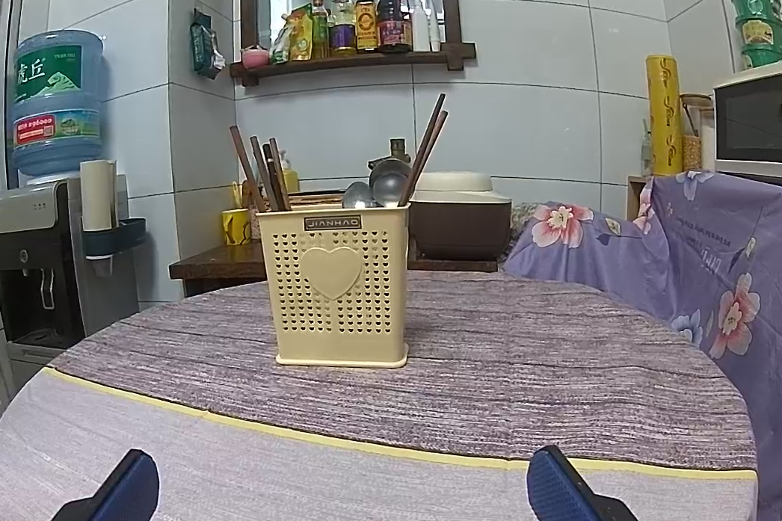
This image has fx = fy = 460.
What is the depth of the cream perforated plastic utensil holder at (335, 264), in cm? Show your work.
Physical size ~ 13.2 cm
Edges: (268, 287), (405, 287)
Apparent size = 405 - 268 = 137 px
Depth = focal length * physical size / apparent size = 460 * 13.2 / 137 = 44.3 cm
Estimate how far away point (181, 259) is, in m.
1.178
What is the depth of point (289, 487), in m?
0.278
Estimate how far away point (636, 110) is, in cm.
113.8
